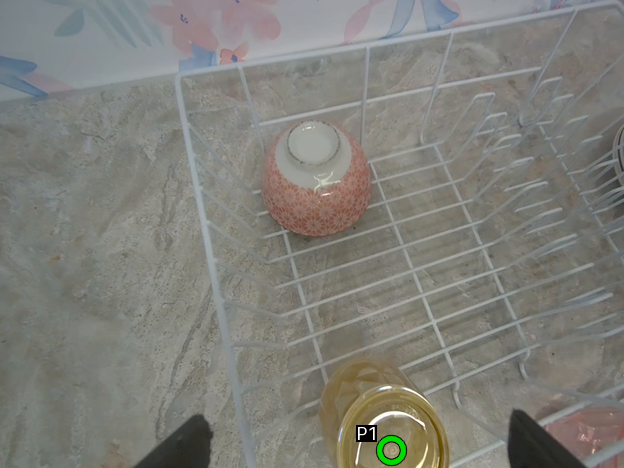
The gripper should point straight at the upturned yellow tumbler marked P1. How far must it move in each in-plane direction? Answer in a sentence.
The gripper is lined up with the upturned yellow tumbler marked P1 once it moves 23 mm to the right and 71 mm down.
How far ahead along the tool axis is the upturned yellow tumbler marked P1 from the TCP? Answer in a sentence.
Projected onto the approach axis, the distance from the fingertips to the upturned yellow tumbler marked P1 comes to 39 mm.
